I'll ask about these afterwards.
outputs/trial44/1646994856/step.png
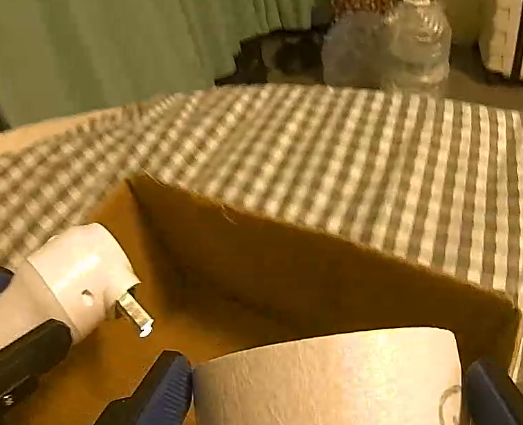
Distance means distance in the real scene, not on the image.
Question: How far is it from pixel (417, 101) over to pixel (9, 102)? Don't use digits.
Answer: Eighty-one centimetres.

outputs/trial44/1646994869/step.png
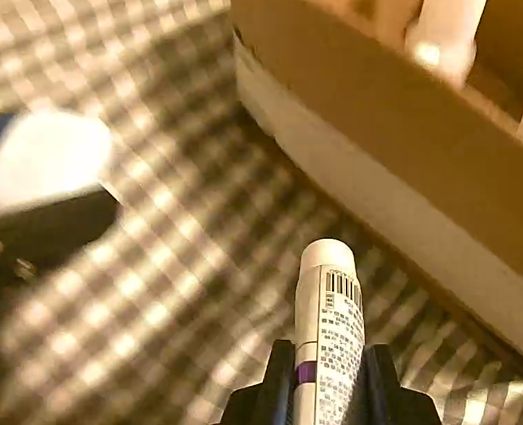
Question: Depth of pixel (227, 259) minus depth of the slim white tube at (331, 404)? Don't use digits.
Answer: Eleven centimetres.

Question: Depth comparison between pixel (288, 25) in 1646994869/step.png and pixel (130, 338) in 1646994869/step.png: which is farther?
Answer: Pixel (130, 338) in 1646994869/step.png.

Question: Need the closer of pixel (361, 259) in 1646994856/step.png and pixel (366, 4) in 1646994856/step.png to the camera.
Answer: Pixel (361, 259) in 1646994856/step.png.

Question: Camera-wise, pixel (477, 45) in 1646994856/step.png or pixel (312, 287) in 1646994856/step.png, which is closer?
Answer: Pixel (312, 287) in 1646994856/step.png.

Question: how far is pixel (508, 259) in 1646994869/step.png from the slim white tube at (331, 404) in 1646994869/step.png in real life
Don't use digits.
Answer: Eight centimetres.

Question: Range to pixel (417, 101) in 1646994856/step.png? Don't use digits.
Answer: Forty-one centimetres.

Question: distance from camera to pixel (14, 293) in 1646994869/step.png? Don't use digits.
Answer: Sixteen centimetres.

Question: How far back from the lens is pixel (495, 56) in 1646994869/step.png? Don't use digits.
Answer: Twenty-five centimetres.

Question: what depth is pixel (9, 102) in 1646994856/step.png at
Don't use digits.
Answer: Seventy-eight centimetres.

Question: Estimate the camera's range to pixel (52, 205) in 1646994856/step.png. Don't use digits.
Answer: Thirty-three centimetres.

